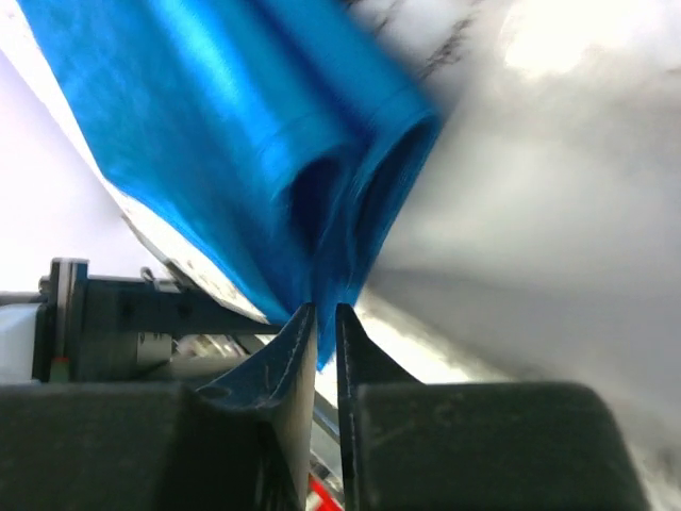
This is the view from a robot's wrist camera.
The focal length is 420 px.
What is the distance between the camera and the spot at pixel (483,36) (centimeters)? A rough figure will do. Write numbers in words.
six centimetres
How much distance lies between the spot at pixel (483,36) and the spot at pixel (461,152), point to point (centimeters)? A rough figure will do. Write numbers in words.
two centimetres
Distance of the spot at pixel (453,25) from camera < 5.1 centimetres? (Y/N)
N
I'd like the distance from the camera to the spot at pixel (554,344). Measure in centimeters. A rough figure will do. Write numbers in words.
ten centimetres
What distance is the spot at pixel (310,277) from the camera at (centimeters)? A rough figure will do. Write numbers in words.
fourteen centimetres
